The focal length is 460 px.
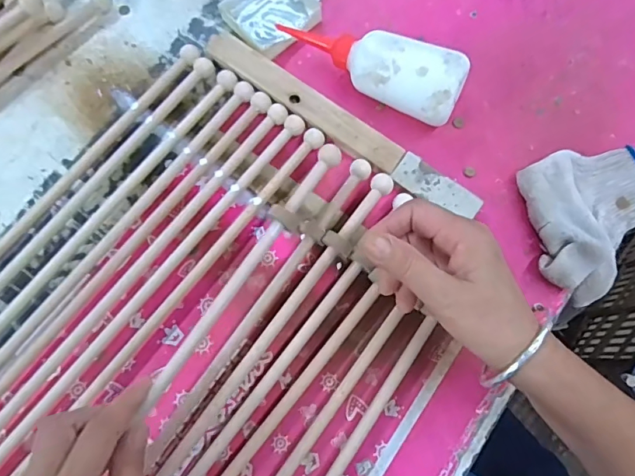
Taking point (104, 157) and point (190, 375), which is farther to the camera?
point (104, 157)

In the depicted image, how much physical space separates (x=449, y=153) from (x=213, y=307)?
0.252 m

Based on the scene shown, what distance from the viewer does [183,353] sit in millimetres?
343

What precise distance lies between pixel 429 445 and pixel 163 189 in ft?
1.043

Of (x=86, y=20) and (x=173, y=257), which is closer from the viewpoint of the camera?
(x=173, y=257)

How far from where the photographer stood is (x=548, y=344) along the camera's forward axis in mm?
273

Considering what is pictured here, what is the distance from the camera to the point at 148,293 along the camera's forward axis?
1.324ft

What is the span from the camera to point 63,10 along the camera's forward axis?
45.3 centimetres

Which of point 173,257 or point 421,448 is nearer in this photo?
point 421,448

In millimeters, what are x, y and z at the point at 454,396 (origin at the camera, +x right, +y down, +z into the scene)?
(114, 131, 370)

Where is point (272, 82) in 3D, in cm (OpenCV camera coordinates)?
(-4.1, -14.3, 42.7)

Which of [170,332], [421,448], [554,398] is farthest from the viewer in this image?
[170,332]

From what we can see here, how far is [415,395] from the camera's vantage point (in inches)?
14.57

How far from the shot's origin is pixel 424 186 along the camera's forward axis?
401mm

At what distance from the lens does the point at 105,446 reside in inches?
11.46

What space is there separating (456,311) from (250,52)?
0.308 m

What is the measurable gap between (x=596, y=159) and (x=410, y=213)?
0.219 meters

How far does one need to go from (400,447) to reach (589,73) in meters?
0.391

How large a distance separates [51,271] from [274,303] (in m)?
0.194

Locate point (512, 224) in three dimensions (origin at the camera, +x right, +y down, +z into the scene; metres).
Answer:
(0.175, -0.012, 0.400)

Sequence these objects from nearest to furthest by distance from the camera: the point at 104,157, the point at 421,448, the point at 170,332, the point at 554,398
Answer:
the point at 554,398
the point at 421,448
the point at 170,332
the point at 104,157

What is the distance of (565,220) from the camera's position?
1.223ft

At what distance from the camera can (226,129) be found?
43.5 cm
